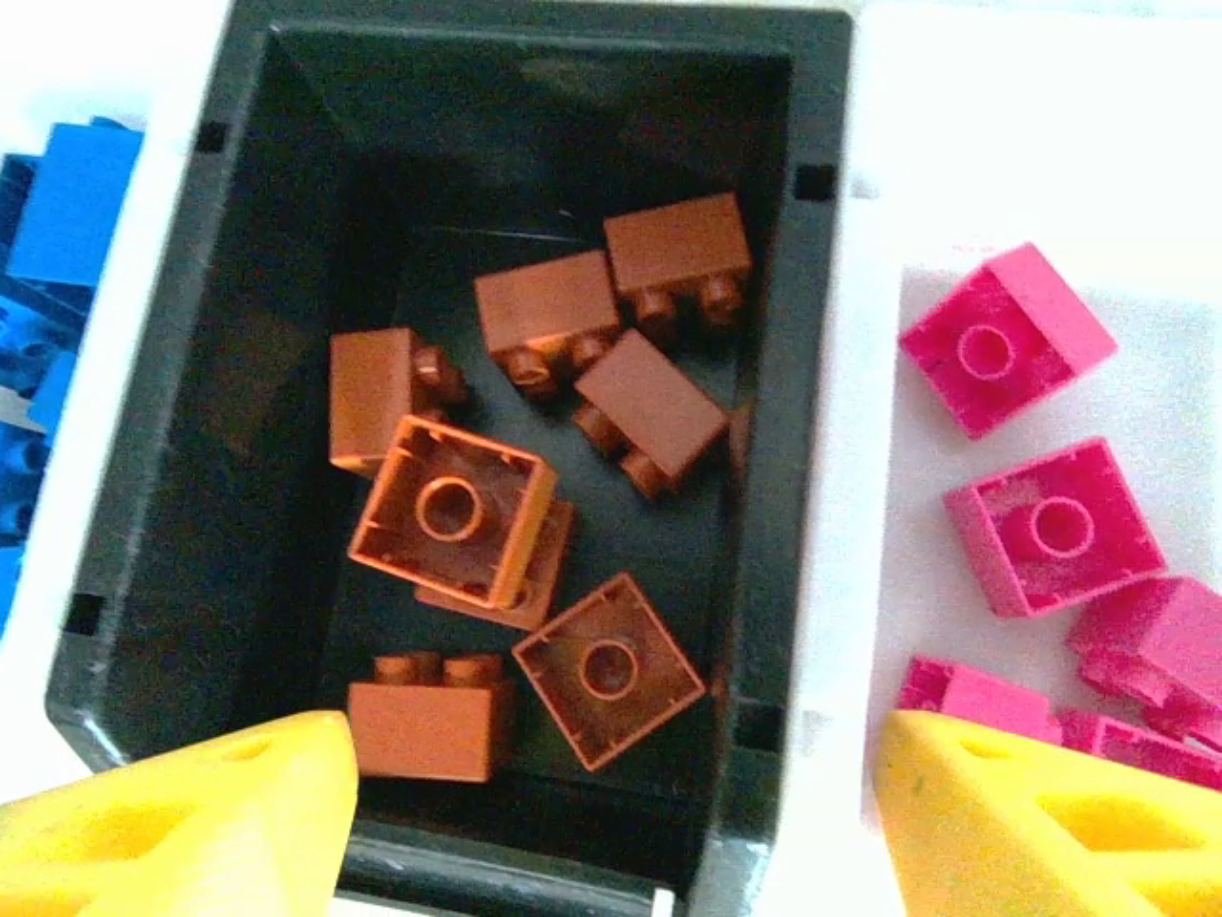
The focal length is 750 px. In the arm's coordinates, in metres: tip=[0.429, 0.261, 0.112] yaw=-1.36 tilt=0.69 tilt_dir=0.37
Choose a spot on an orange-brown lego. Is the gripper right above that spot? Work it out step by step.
Orange-brown lego: at (613, 677)
Going straight down, the gripper lands at: (657, 701)
Gap right in the image ≈ -0.010 m
Gap up in the image ≈ 0.005 m
Image right, in the arm's axes = (cos(yaw), sin(yaw)) = (cos(-1.36), sin(-1.36)) = (0.209, -0.978)
Image up, in the arm's axes = (-sin(yaw), cos(yaw)) = (0.978, 0.209)
Move = gap right · image right + gap up · image up = -0.010 · (0.209, -0.978) + 0.005 · (0.978, 0.209) = (0.003, 0.011) m
Target = tip + move = (0.429, 0.261) + (0.003, 0.011) = (0.432, 0.272) m
Length of the move = √(0.003² + 0.011²) = 0.011 m
Lined up (within 0.02 m)? 0.011 < 0.02, so yes
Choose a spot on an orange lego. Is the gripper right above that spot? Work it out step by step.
Orange lego: at (430, 717)
Going straight down, the gripper lands at: (657, 701)
Gap right in the image ≈ -0.047 m
Gap up in the image ≈ -0.002 m
Image right, in the arm's axes = (cos(yaw), sin(yaw)) = (cos(-1.36), sin(-1.36)) = (0.209, -0.978)
Image up, in the arm's axes = (-sin(yaw), cos(yaw)) = (0.978, 0.209)
Move = gap right · image right + gap up · image up = -0.047 · (0.209, -0.978) + (-0.002) · (0.978, 0.209) = (-0.012, 0.046) m
Target = tip + move = (0.429, 0.261) + (-0.012, 0.046) = (0.417, 0.307) m
Length of the move = √((-0.012)² + 0.046²) = 0.048 m
Lined up (within 0.02 m)? 0.048 ≥ 0.02, so no
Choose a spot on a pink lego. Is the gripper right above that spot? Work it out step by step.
Pink lego: at (1012, 335)
Going straight down, the gripper lands at: (657, 701)
Gap right in the image ≈ 0.081 m
Gap up in the image ≈ 0.079 m
Image right, in the arm's axes = (cos(yaw), sin(yaw)) = (cos(-1.36), sin(-1.36)) = (0.209, -0.978)
Image up, in the arm's axes = (-sin(yaw), cos(yaw)) = (0.978, 0.209)
Move = gap right · image right + gap up · image up = 0.081 · (0.209, -0.978) + 0.079 · (0.978, 0.209) = (0.094, -0.063) m
Target = tip + move = (0.429, 0.261) + (0.094, -0.063) = (0.523, 0.198) m
Length of the move = √(0.094² + (-0.063)²) = 0.113 m
Lined up (within 0.02 m)? 0.113 ≥ 0.02, so no
